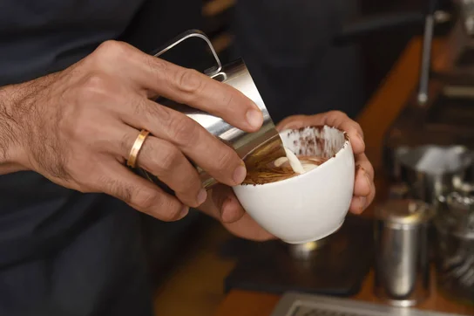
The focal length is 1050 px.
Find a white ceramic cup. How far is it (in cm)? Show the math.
Pixel: (306, 190)
Edges: (270, 232), (348, 138)
Apparent span = √((348 − 270)² + (232 − 138)²) = 122 px
Actual span ≈ 7.9 cm
Distance from the camera = focal length × actual span ÷ apparent span = 1050 × 7.9 ÷ 122 = 68.0 cm
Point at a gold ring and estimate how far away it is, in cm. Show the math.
Pixel: (137, 147)
Edges: (129, 166), (145, 129)
Apparent span = √((145 − 129)² + (166 − 129)²) = 40 px
Actual span ≈ 2.3 cm
Distance from the camera = focal length × actual span ÷ apparent span = 1050 × 2.3 ÷ 40 = 60.4 cm
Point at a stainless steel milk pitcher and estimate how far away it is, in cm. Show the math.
Pixel: (214, 122)
Edges: (200, 31), (216, 182)
Apparent span = √((216 − 200)² + (182 − 31)²) = 152 px
Actual span ≈ 9.3 cm
Distance from the camera = focal length × actual span ÷ apparent span = 1050 × 9.3 ÷ 152 = 64.2 cm
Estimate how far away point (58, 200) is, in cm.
85.7
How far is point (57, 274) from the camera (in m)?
0.88
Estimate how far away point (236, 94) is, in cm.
62.3
